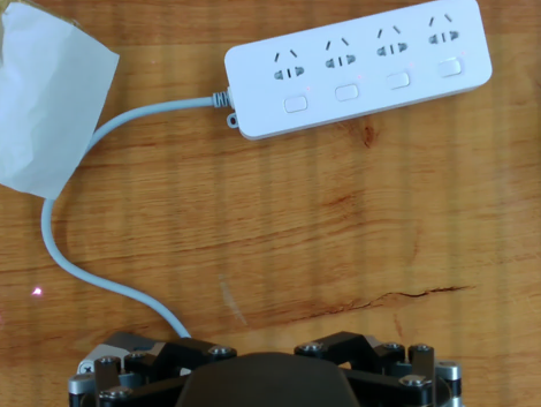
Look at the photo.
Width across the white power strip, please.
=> 7.6 cm
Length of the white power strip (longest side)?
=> 21.1 cm
